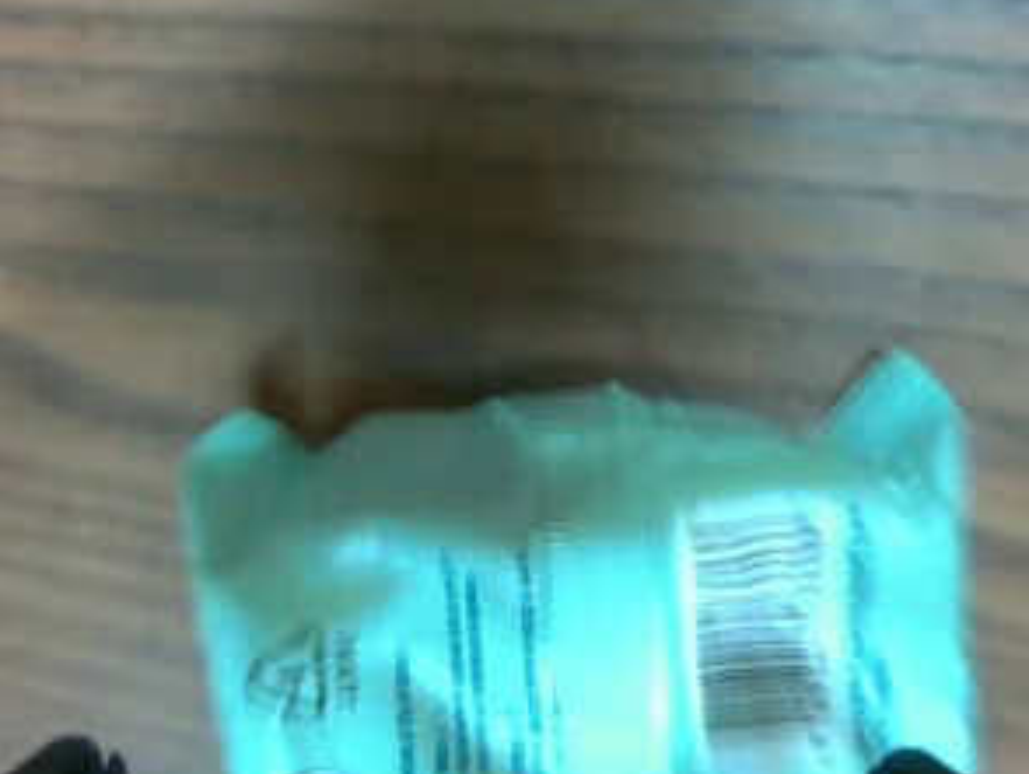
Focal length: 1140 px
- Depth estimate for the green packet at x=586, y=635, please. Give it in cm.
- 11.3 cm
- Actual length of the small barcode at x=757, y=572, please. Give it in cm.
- 2.3 cm
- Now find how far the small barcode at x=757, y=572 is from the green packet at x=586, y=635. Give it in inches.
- 0.7 in
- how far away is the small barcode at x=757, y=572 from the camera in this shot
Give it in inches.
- 4.5 in
